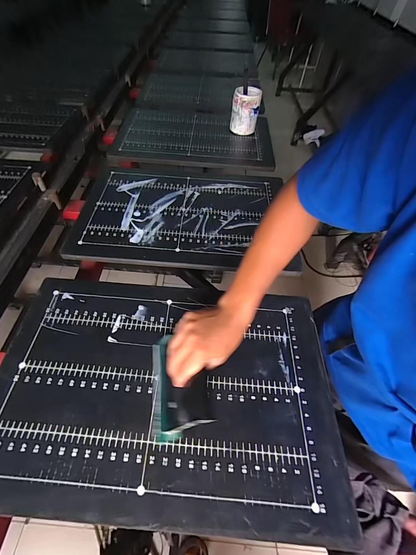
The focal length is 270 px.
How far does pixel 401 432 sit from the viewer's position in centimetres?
46.2

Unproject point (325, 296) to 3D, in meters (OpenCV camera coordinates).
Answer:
(0.756, 0.110, 1.818)

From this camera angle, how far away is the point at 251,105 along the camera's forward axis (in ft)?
3.34

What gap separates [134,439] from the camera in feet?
1.41

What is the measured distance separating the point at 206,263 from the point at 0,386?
0.48m

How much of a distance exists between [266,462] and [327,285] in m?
1.62

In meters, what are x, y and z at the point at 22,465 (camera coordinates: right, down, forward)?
(-0.281, 0.280, 0.396)

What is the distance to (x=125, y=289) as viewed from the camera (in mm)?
595

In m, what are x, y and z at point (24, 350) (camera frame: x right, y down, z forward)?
(-0.352, 0.137, 0.498)

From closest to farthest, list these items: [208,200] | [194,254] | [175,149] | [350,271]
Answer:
[194,254] → [208,200] → [175,149] → [350,271]

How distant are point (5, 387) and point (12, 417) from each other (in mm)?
57

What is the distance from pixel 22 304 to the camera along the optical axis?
1.53 m

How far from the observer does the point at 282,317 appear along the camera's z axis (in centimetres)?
58.6

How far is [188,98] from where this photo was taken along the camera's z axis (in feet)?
4.42

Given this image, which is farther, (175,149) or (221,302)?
(175,149)

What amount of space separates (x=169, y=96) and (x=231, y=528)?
62.25 inches

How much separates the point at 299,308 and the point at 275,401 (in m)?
0.20

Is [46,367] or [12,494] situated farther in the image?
[46,367]

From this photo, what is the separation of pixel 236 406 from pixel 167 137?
992 millimetres

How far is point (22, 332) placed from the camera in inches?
20.53

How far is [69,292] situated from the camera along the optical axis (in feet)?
1.91

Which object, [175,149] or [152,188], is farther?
[175,149]

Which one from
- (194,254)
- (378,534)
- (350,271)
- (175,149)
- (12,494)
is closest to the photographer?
(12,494)
